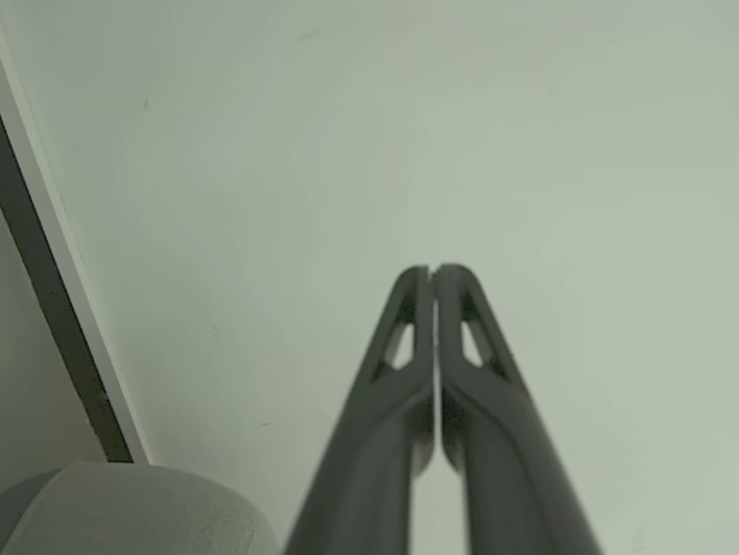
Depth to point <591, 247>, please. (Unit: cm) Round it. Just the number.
72
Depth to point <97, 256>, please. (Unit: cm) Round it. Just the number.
80
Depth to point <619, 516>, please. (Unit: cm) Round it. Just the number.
102
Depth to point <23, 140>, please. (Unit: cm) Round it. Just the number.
70
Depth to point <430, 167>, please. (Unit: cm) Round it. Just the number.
68
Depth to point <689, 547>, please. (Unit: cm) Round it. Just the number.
105
